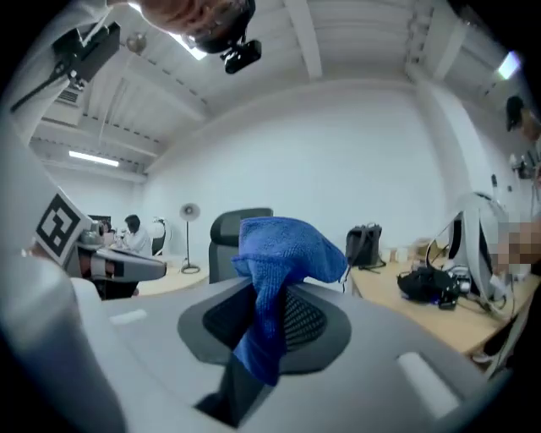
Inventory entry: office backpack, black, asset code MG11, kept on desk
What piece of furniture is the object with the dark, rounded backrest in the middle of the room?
Chair

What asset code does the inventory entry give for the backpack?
The asset code for the backpack is MG11.

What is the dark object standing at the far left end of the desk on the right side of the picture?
A black bag

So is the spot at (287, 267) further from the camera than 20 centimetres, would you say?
Nope.

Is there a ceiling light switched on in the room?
Yes, there is.

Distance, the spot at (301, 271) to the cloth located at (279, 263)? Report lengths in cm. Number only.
2.1

